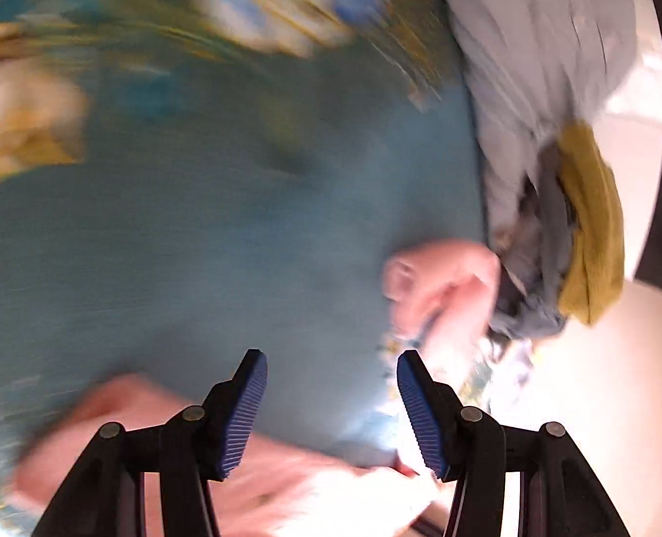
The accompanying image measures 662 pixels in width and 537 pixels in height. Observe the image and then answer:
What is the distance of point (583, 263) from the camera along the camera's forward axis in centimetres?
32.3

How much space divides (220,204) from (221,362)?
104mm

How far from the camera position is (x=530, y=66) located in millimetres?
261

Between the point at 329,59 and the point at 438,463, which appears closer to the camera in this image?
the point at 438,463

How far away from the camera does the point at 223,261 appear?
16.3 cm

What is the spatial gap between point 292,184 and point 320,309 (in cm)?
10.2

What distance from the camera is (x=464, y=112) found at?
1.029 feet

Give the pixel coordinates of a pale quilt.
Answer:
(544, 31)

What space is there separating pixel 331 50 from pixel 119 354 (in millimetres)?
230

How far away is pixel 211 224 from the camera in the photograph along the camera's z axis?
0.150 metres

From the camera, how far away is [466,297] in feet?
1.070

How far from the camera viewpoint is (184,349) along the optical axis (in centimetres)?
16.3

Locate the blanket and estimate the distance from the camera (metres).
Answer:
(207, 226), 0.149 metres

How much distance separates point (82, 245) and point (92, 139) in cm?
5.0

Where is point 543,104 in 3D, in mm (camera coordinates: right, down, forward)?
(311, -240, 305)

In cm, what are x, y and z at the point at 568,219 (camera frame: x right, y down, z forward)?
(35.3, -7.3, 33.7)

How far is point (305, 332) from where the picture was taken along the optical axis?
0.231 metres

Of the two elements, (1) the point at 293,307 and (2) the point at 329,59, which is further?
(1) the point at 293,307

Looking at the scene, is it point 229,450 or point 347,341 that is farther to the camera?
point 347,341
